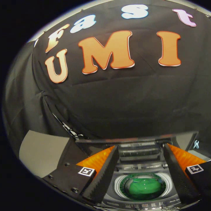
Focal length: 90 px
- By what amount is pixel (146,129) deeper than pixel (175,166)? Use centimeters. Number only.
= 70.9
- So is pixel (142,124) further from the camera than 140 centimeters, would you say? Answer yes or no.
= no
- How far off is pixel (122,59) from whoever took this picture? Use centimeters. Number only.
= 54.5
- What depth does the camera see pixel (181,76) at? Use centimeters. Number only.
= 46.7
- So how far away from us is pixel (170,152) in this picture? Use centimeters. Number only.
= 9.2
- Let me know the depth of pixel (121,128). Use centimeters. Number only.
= 84.2
